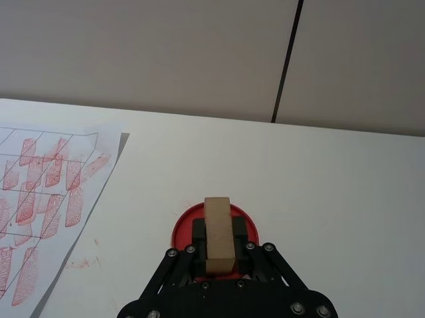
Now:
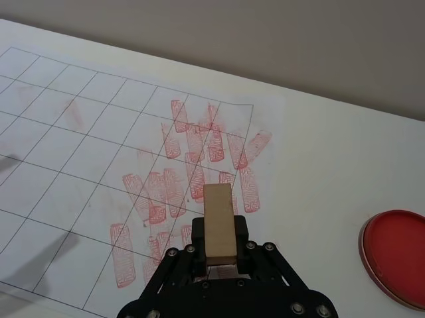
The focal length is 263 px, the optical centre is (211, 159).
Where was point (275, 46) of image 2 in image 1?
[115, 82]
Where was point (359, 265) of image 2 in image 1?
hidden
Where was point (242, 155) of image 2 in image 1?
[76, 177]
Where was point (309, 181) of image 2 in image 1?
[136, 192]
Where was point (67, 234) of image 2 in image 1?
out of view
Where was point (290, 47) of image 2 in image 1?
[127, 81]
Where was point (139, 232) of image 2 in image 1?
out of view
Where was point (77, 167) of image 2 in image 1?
out of view
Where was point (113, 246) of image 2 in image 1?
out of view
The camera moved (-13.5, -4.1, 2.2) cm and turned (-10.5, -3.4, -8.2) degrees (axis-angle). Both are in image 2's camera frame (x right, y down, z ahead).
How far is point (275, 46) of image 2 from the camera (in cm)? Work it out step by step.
Same point in image 1: (115, 82)
Lens distortion: small
Corrected for the turn = (115, 82) rotated by (10.5, 3.4, 8.2) degrees = (142, 15)
Shift in x = 142 - 275 = -133 px
Pixels from centre = 142 - 211 = -69 px
Depth = (focal length × move right - pixels from centre × move ahead) / shift = (263 × (-13.5) - (-69) × 2.2) / (-133) = (-3550.5 - (-151.8)) / (-133) = -3398.7 / (-133) = 25.6 cm
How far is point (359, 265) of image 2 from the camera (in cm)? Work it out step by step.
Same point in image 1: hidden, so can't triangulate
Depth ≈ 18.4 cm
